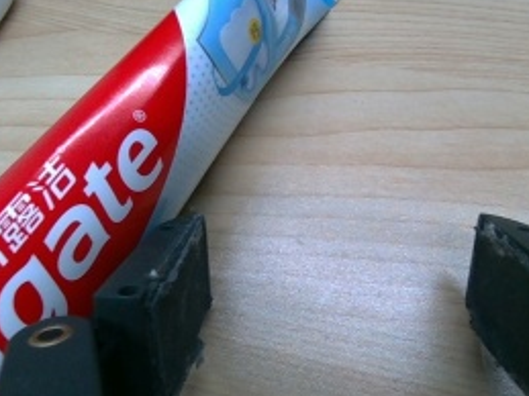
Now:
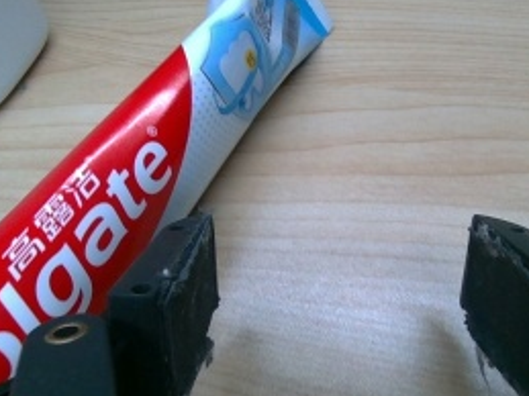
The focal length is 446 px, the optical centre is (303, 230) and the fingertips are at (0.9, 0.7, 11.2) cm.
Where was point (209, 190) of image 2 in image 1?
[204, 182]
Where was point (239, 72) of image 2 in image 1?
[242, 45]
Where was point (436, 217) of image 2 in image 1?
[457, 216]
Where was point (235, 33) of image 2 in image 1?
out of view
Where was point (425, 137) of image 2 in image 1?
[445, 125]
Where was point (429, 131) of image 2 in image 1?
[449, 118]
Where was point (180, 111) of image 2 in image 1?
[173, 92]
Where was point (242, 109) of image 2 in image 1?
[243, 89]
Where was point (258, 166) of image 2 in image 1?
[259, 153]
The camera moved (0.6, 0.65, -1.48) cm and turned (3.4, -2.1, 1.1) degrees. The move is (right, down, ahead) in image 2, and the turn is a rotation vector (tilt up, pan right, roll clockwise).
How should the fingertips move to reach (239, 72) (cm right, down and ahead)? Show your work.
Match in image 1: (242, 45)
Lens distortion: small, but there's too little parallax to triangulate reliably
Depth ≈ 12.1 cm
Right of the camera = (x − centre x) × depth ÷ focal length = (239 − 303) × 12.1 ÷ 446 = -1.7 cm
Down from the camera = (y − centre y) × depth ÷ focal length = (72 − 230) × 12.1 ÷ 446 = -4.3 cm
Offset = (right, down, depth) − fingertips = (-1.7, -4.3, 12.1) − (0.9, 0.7, 11.2) = (-2.6, -5.0, 0.9) cm
If I closed now, would that point be between the fingertips? no
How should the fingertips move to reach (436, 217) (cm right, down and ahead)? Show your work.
Match in image 1: (457, 216)
Lens distortion: small
With the camera's turn undone = (457, 216) rotated by (-3.4, 2.1, -1.1) degrees = (475, 239)
Disparity in x = 475 − 436 = 39 px
Pixels from centre = 475 − 303 = 172 px
Depth = (focal length × move right − pixels from centre × move ahead) ÷ disparity = (446 × 0.6 − 172 × (-1.48)) ÷ 39 = (267.6 − (-254.56)) ÷ 39 = 522.16 ÷ 39 = 13.4 cm
Right of the camera = (x − centre x) × depth ÷ focal length = (436 − 303) × 13.4 ÷ 446 = 4.0 cm
Down from the camera = (y − centre y) × depth ÷ focal length = (217 − 230) × 13.4 ÷ 446 = -0.4 cm
Offset = (right, down, depth) − fingertips = (4.0, -0.4, 13.4) − (0.9, 0.7, 11.2) = (3.1, -1.1, 2.2) cm
If I closed now, would that point be between the fingertips? no
